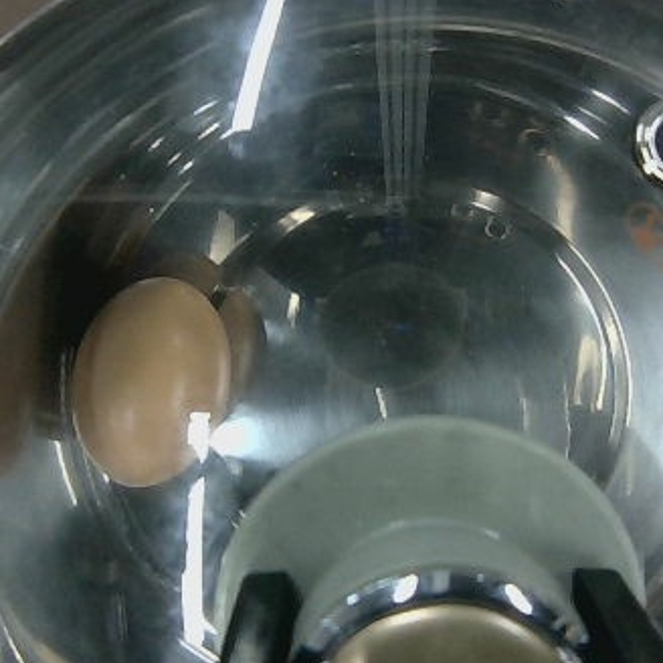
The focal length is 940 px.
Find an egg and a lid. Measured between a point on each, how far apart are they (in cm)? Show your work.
Egg: at (150, 366), depth ≈ 24.5 cm
Lid: at (605, 154), depth ≈ 23.4 cm
Difference in the image plane ≈ 12.7 cm
Depth difference = 24.5 - 23.4 = 1.1 cm
Straight-line distance = √(difference in the image plane² + depth difference²) = √(12.7² + 1.1²) = 12.7 cm
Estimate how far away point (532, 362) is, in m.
0.289
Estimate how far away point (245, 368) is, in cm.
28.2
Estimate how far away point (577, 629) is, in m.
0.135
